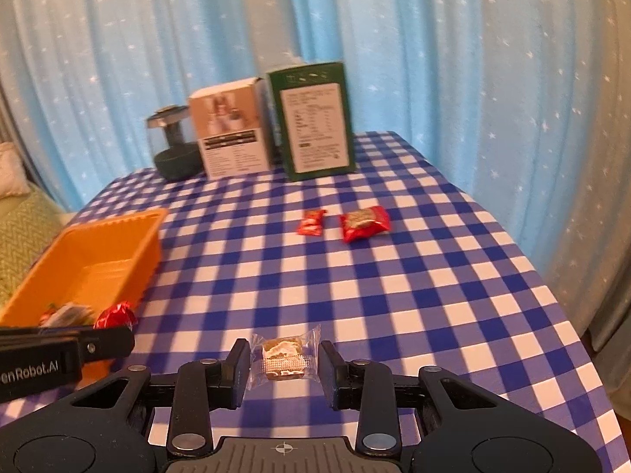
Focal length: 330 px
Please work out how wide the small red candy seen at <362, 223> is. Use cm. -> 3.6 cm.
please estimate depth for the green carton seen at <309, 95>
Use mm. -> 470 mm.
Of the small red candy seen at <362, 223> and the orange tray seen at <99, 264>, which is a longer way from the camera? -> The orange tray.
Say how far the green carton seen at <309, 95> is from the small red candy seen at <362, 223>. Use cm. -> 24.3 cm.
